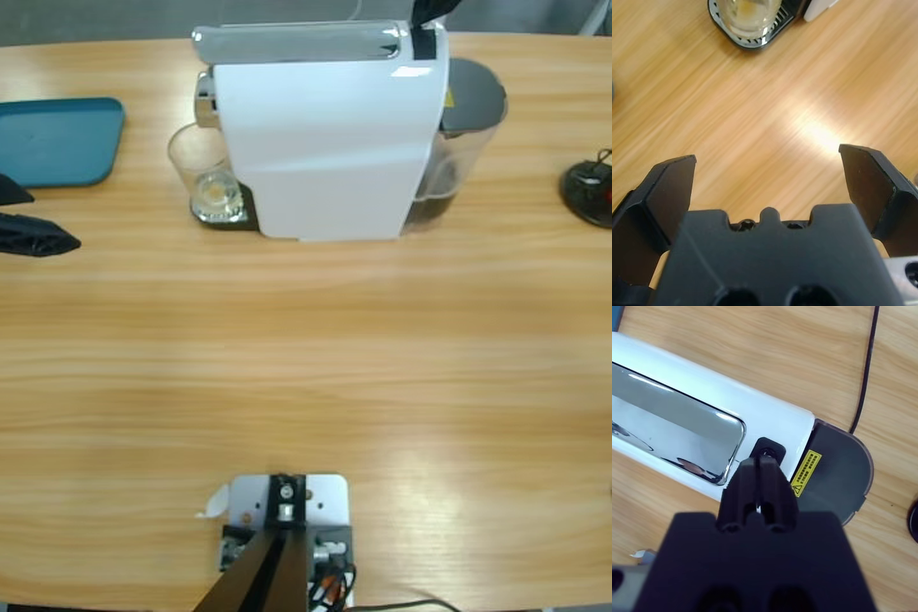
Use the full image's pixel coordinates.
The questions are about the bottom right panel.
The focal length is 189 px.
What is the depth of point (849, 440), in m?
0.162
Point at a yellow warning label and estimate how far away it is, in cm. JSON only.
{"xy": [805, 473], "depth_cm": 17.4}
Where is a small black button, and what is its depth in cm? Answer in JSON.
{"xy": [770, 447], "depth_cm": 12.5}
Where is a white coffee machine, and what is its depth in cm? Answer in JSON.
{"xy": [756, 411], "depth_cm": 13.0}
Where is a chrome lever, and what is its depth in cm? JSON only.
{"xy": [641, 414], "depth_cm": 13.3}
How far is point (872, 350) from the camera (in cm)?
29.0
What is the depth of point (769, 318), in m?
0.307
